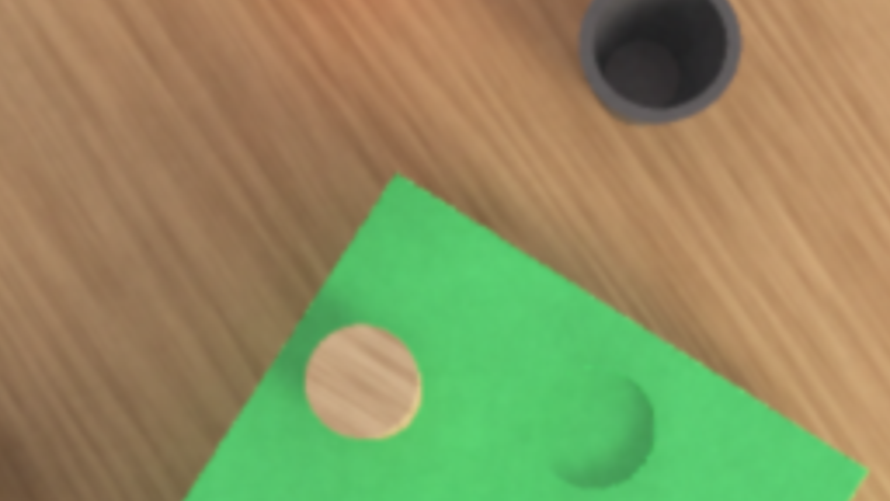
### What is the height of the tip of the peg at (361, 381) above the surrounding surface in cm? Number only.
6.0

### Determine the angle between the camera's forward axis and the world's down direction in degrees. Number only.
7

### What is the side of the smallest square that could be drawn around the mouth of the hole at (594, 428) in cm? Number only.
3.6

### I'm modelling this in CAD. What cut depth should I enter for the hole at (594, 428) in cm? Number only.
0.3

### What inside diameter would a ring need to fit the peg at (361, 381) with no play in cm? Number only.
2.9

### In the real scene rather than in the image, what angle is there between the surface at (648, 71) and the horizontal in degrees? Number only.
0

